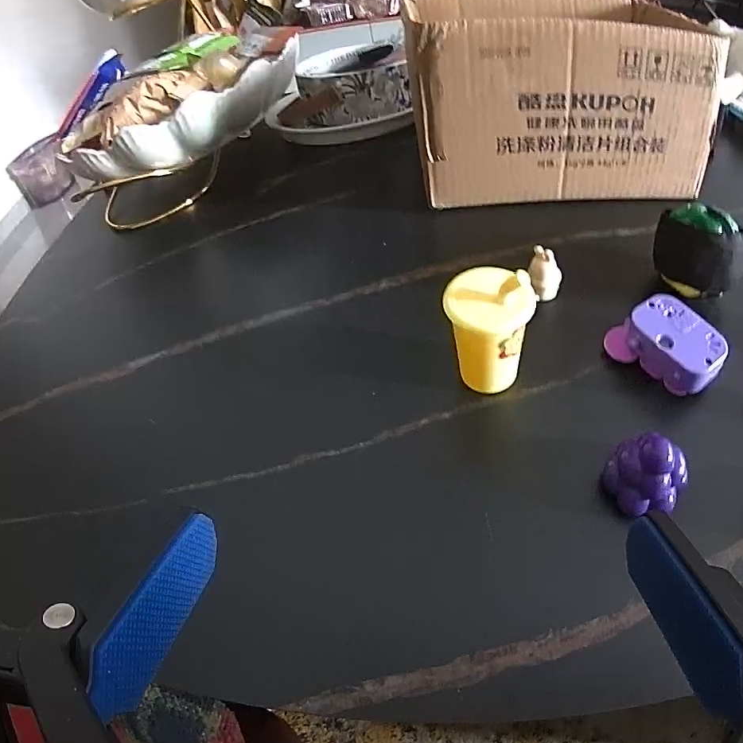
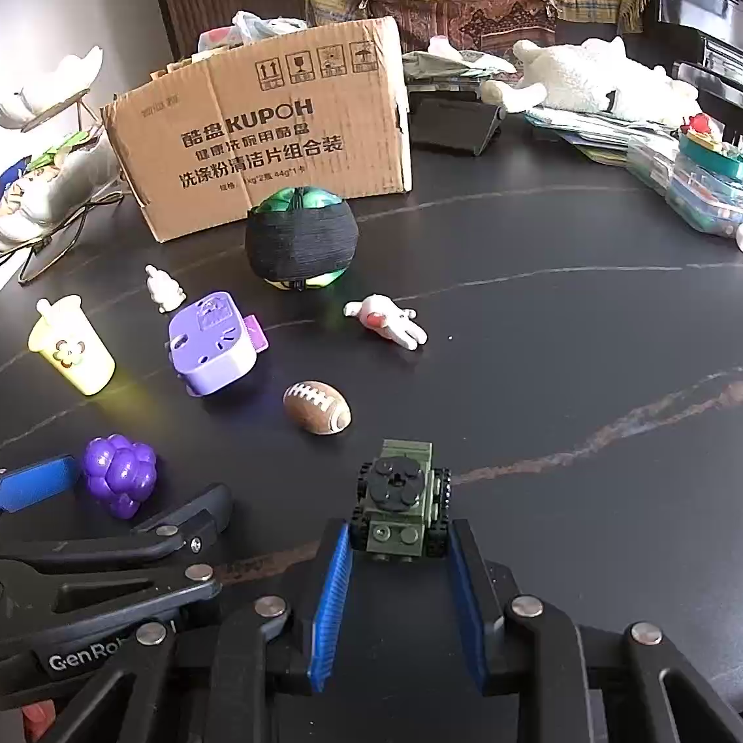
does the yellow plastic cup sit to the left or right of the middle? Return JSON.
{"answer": "left"}
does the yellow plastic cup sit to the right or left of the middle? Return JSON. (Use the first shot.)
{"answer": "right"}
